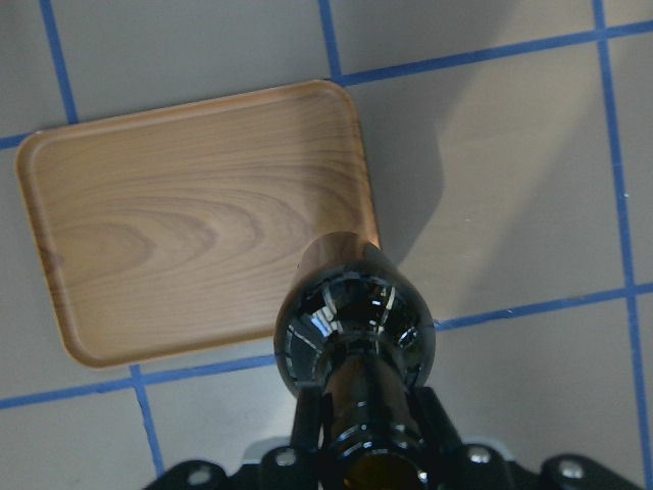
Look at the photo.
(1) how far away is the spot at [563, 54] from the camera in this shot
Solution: About 42.7 centimeters.
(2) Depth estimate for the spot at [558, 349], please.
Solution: About 46.3 centimeters.
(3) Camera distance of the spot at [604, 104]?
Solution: About 43.3 centimeters.
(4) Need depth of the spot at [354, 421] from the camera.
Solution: About 12.8 centimeters.
